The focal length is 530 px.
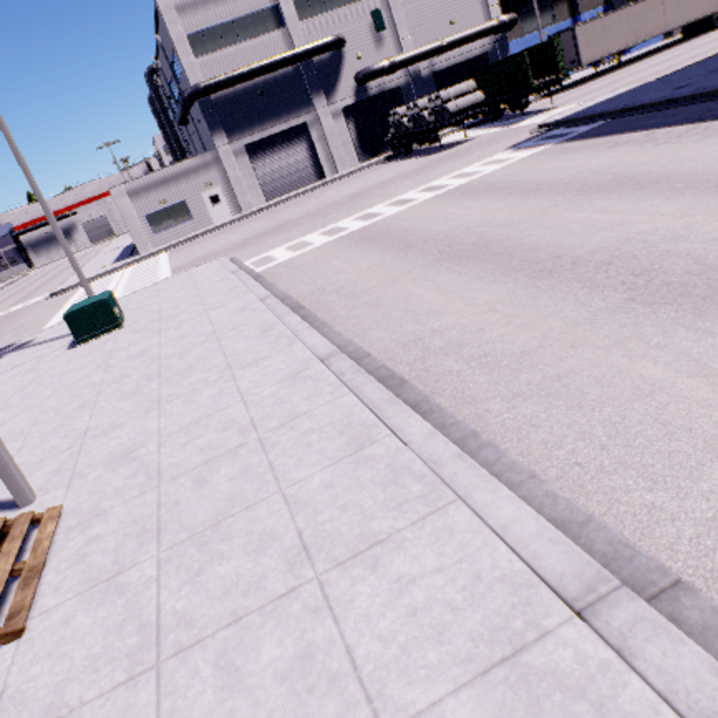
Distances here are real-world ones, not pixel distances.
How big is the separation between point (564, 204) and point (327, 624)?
1072cm

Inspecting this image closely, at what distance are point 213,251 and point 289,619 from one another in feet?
79.3

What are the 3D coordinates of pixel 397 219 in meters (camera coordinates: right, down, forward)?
(1.17, -4.51, 16.79)

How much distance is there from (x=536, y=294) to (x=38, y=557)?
711 centimetres

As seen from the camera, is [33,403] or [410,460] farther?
[33,403]

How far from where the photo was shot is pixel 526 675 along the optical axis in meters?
3.04

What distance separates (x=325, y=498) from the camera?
4.89 m

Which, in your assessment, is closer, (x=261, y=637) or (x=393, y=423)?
(x=261, y=637)

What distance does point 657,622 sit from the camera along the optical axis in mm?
3060

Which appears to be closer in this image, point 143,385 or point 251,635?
point 251,635

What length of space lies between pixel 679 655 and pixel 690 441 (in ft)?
6.91

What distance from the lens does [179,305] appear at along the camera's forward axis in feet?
48.9

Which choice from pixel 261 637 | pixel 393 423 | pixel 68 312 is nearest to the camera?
pixel 261 637

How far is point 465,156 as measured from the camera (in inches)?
983

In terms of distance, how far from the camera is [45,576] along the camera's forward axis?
5.19 meters

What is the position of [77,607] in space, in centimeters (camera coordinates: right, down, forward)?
(-247, 215, 463)

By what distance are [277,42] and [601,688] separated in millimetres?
41370

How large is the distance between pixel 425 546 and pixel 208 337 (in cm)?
800

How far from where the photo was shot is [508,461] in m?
4.88

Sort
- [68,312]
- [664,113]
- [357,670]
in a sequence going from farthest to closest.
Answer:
[664,113], [68,312], [357,670]

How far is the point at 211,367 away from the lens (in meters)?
9.14

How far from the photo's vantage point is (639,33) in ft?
125

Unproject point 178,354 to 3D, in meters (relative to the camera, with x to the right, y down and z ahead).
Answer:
(-3.71, -0.13, 10.56)
